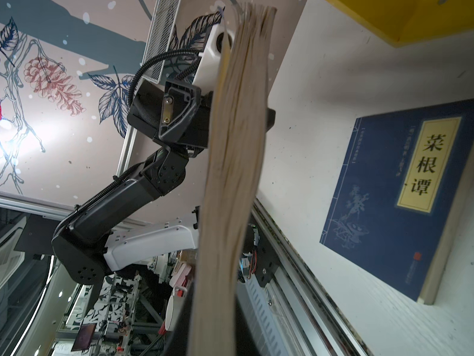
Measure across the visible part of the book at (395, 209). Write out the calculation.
Real size ≈ 18.4 cm
Opposite edges: (374, 275), (429, 106)
Size in pixels = √((429 - 374)² + (275 - 106)²) = 178 px
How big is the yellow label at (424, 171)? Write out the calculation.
Real size ≈ 9.2 cm
Opposite edges: (413, 209), (442, 118)
Size in pixels = √((442 - 413)² + (209 - 118)²) = 96 px
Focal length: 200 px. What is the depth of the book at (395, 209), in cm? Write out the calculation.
Depth = focal length · real size / size in pixels = 200 · 18.4 / 178 = 20.7 cm
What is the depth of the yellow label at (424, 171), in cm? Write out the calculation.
Depth = focal length · real size / size in pixels = 200 · 9.2 / 96 = 19.2 cm
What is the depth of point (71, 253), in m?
0.358
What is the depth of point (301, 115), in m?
0.446
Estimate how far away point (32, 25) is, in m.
0.531
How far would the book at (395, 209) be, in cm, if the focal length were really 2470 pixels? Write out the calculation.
Depth = focal length · real size / size in pixels = 2470 · 18.4 / 178 = 255.3 cm
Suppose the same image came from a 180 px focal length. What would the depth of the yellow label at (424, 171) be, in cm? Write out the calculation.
Depth = focal length · real size / size in pixels = 180 · 9.2 / 96 = 17.2 cm
